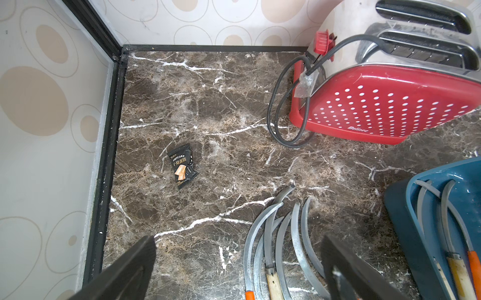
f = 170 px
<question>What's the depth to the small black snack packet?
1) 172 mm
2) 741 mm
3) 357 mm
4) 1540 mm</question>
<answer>3</answer>
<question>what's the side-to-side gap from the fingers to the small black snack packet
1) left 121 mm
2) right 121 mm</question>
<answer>1</answer>
